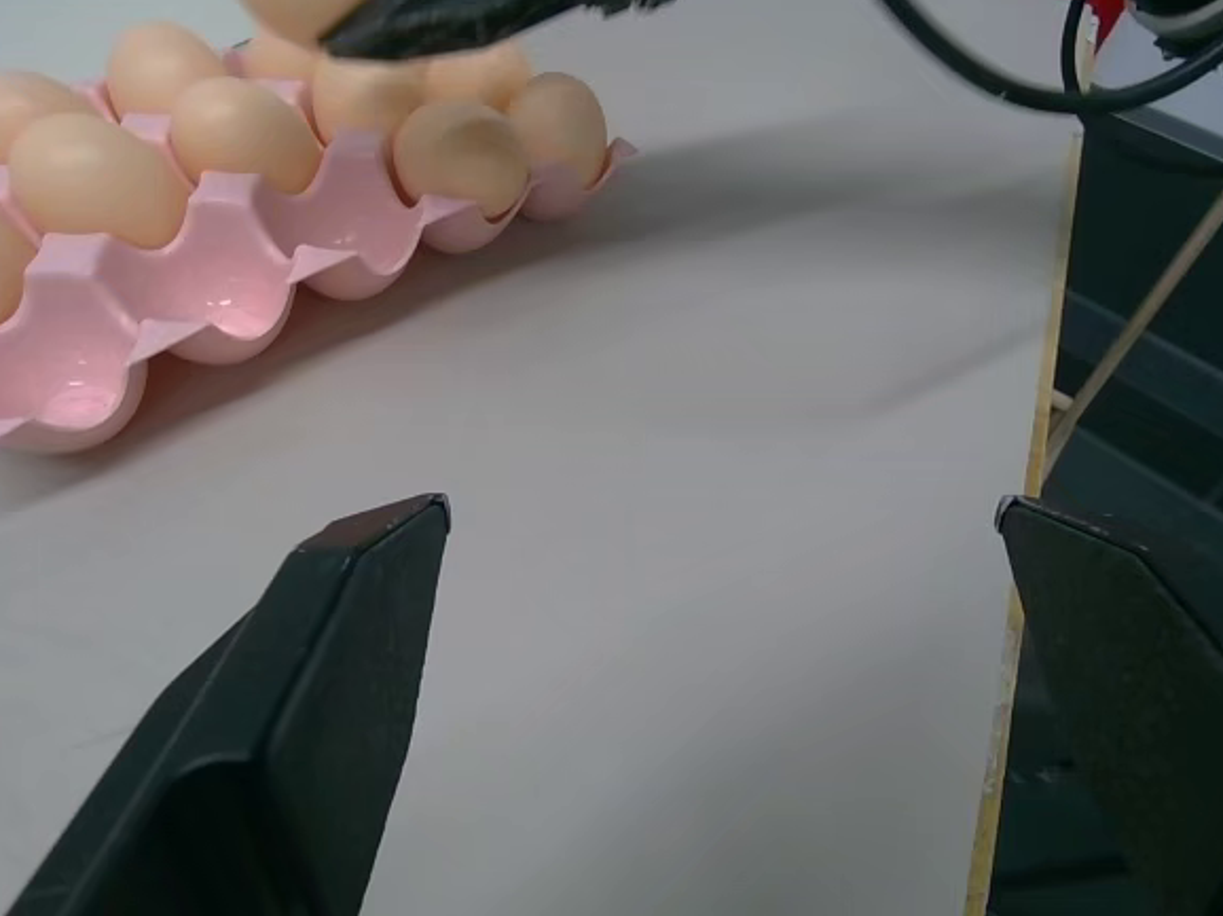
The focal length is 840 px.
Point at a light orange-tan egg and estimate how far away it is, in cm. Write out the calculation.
Position in the image: (460, 151)
Endpoints: (394, 138), (528, 171)
Apparent span = √((528 - 394)² + (171 - 138)²) = 138 px
Real span ≈ 4.4 cm
Depth = focal length × real span / apparent span = 840 × 4.4 / 138 = 26.8 cm
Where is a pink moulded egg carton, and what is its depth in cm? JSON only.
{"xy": [56, 373], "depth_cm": 21.6}
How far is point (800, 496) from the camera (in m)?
0.241
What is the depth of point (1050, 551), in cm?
9.3
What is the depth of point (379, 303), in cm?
27.5
